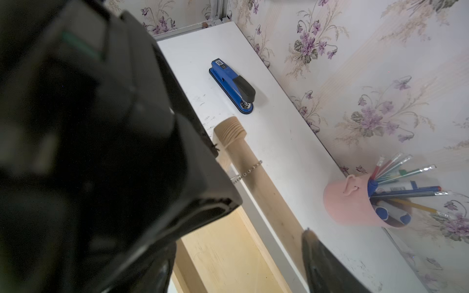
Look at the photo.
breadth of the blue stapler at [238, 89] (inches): 2.3
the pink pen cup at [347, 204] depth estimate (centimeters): 32.4
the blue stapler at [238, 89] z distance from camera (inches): 15.5
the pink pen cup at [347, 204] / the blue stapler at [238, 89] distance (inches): 12.7
